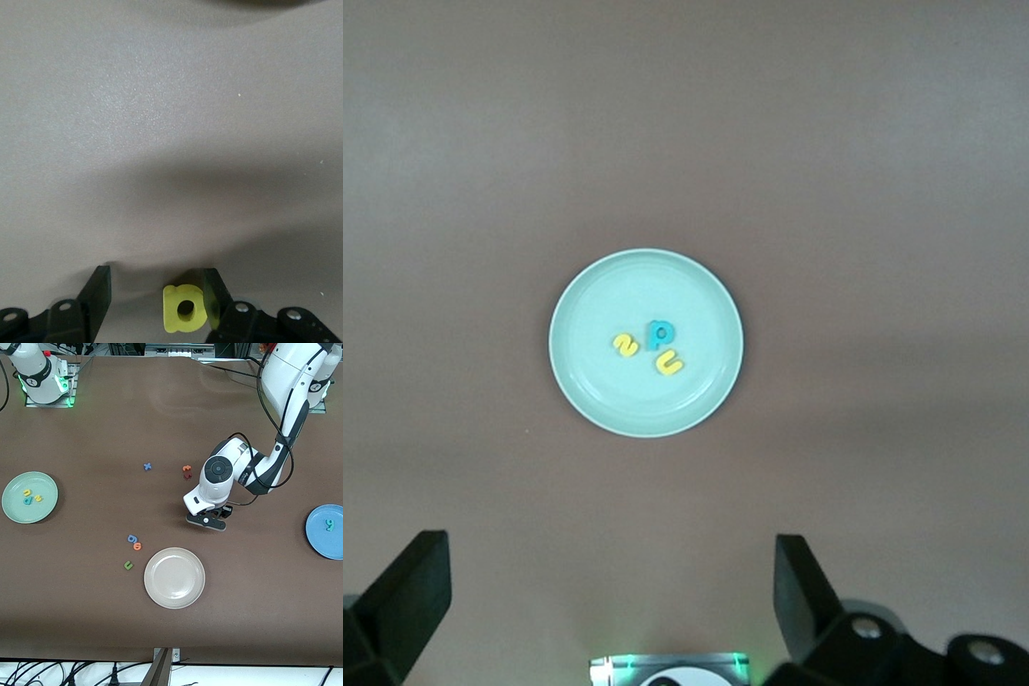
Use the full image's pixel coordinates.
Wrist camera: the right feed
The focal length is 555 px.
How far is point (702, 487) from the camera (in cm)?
62.9
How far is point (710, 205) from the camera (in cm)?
55.8
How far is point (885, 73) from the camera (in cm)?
52.7
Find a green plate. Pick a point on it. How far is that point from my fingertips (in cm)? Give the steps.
Where the fingertips would meet: pixel (618, 546), depth ~ 16.4 cm
Green plate: pixel (607, 401), depth ~ 59.9 cm
Forward = object depth - fingertip depth = 59.9 - 16.4 = 43.5 cm
Right of the fingertips ~ -3.9 cm
Down from the fingertips ~ 0.2 cm
Straight-line distance = sqrt(forward**2 + right**2 + down**2) = sqrt(43.5**2 + (-3.9)**2 + 0.2**2) = 43.7 cm
